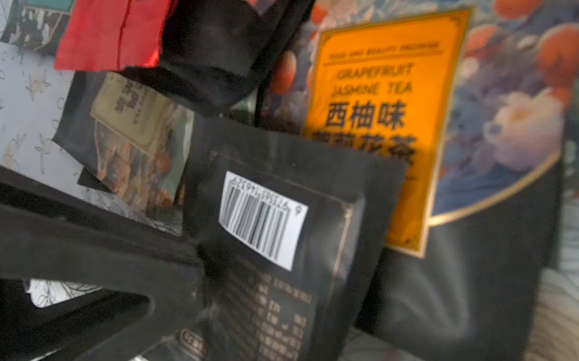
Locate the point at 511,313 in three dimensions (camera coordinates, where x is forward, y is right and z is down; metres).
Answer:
(0.071, 0.044, 0.025)

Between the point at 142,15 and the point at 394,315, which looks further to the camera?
the point at 142,15

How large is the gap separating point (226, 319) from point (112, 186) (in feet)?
0.24

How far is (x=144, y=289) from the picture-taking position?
0.08 m

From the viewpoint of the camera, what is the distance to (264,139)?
3.76 inches

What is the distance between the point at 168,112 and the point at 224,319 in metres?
0.07

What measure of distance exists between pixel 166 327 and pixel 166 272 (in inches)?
0.62

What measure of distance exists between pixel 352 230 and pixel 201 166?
0.185 feet

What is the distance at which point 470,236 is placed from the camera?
2.91 inches

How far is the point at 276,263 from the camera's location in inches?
3.55

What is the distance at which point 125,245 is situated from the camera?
82 mm

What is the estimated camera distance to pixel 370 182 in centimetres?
7.9

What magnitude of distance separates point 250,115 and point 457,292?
0.07 metres

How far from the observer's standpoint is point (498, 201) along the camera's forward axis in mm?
74

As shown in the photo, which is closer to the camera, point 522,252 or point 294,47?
point 522,252

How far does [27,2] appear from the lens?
0.19 metres

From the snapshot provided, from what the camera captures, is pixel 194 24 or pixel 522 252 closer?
pixel 522 252

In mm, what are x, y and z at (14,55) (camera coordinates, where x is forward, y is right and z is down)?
(201, -172, -73)

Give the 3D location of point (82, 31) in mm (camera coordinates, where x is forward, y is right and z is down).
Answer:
(115, -72, -48)

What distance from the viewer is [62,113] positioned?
159mm
